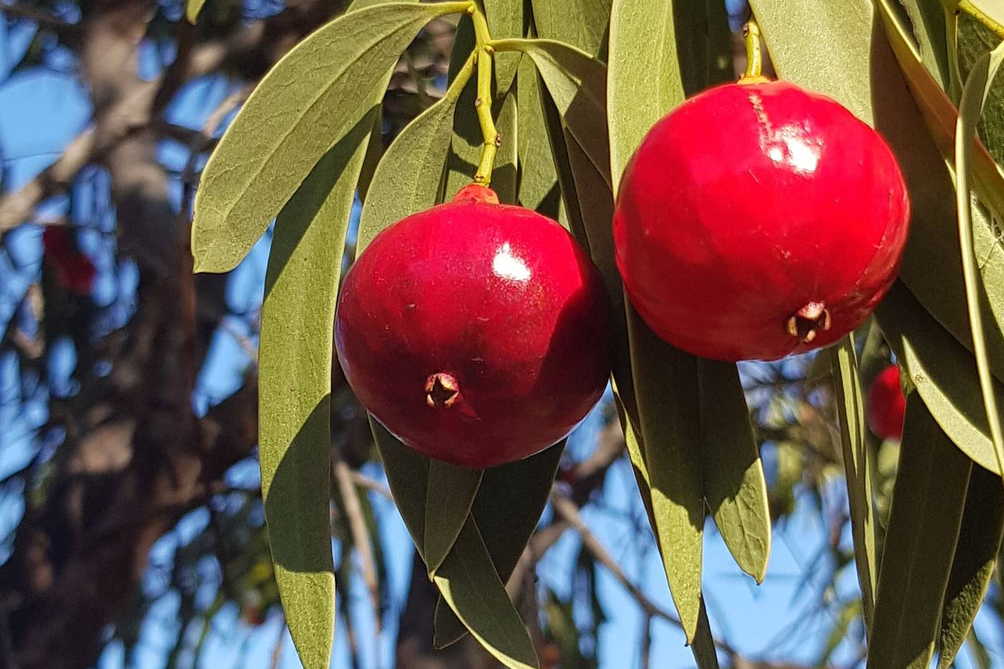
Q1. Please give distance of the drooping leaf at pixel 1002,192 from the large red fruit at pixel 760,222. I need it in centimeters.
A1. 2 centimeters

Q2. does the shaded leaf at pixel 296,125 sit closer to the lens than the large red fruit at pixel 760,222 does
A2. Nope

Q3. What's the depth to the drooping leaf at pixel 1002,192 in centimeters?
A3. 16 centimeters

Q4. Find the distance between the fruit stem at pixel 484,95 and the camera. I need it in centimeters.
A4. 18 centimeters

Q5. What distance separates the smaller red fruit at pixel 474,332 from the camera in centimeters?
A5. 17 centimeters

Q6. whether the point at 790,240 is farther from the viewer than the point at 252,132
A6. Nope

